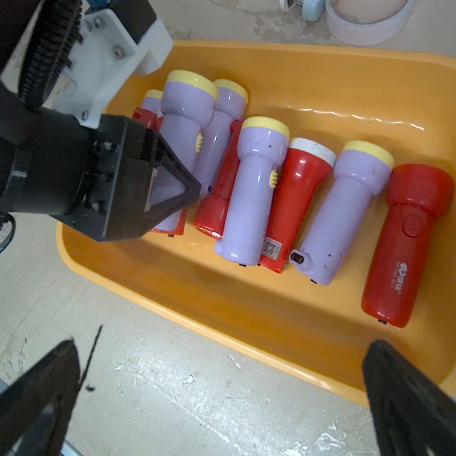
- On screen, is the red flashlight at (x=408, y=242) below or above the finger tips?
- above
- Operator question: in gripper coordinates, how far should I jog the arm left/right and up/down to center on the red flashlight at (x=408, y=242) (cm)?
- 14.4cm to the right; 4.7cm down
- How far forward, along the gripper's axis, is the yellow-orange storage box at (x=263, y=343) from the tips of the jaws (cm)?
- 9.3cm
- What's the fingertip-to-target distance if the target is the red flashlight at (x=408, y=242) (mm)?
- 200mm
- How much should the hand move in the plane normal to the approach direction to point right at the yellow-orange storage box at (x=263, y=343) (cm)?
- 3.0cm to the right; 10.9cm down
